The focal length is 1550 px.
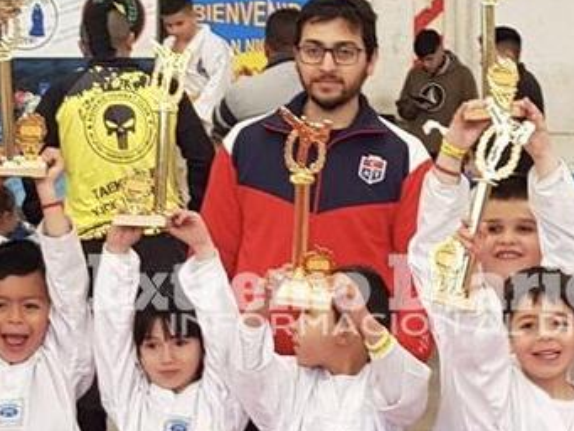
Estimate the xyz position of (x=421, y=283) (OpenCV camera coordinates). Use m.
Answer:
(0.28, 0.14, 3.19)

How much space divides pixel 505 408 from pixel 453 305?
0.28 meters

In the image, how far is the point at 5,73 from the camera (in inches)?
126

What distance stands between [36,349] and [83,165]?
1404 millimetres

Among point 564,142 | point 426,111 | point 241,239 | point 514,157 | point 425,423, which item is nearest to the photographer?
point 514,157

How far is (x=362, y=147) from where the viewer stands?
11.3 ft

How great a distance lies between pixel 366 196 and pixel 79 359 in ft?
2.38

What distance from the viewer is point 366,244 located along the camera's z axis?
345 cm

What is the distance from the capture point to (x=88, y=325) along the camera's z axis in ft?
11.2

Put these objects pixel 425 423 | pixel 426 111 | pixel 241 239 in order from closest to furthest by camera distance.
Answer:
pixel 241 239, pixel 425 423, pixel 426 111

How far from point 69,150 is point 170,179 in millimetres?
1591

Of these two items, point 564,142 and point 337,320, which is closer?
point 337,320

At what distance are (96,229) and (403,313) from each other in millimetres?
1685

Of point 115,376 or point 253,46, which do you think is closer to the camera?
point 115,376

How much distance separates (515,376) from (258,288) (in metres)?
0.57

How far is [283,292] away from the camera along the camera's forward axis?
2.89 m

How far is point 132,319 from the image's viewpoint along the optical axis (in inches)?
130

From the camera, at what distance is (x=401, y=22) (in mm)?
12137

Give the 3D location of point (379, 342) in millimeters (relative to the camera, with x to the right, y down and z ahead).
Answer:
(180, 247, 2996)

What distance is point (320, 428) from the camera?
314cm

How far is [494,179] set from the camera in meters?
2.96

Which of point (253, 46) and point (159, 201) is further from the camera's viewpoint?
point (253, 46)

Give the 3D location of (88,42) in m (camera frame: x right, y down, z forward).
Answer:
(-0.59, -0.52, 4.71)
